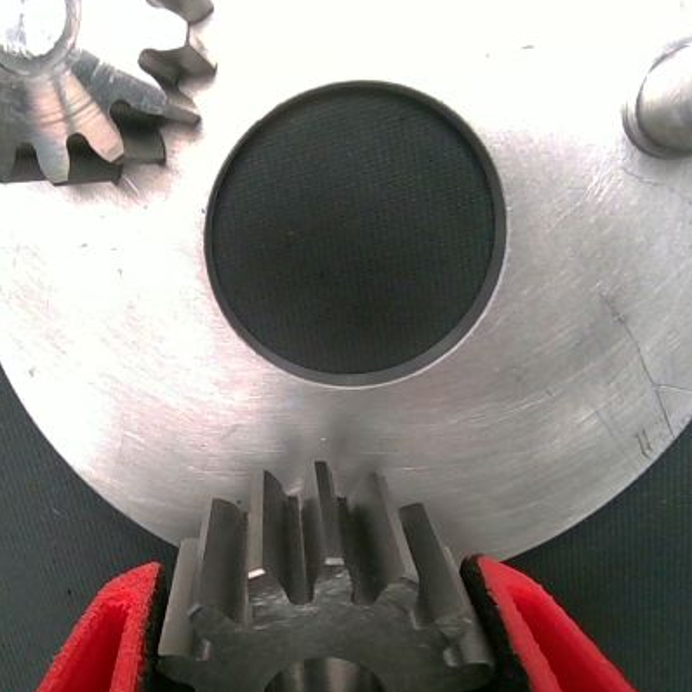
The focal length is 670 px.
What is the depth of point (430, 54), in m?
0.10
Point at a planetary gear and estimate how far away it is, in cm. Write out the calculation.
Position in the image: (324, 644)
Opposite edges: (163, 629), (489, 657)
Apparent size = √((489 - 163)² + (657 - 629)²) = 327 px
Real size ≈ 3.9 cm
Distance = focal length · real size / apparent size = 670 · 3.9 / 327 = 8.0 cm
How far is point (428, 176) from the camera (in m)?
0.11
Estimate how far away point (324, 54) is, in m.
0.10
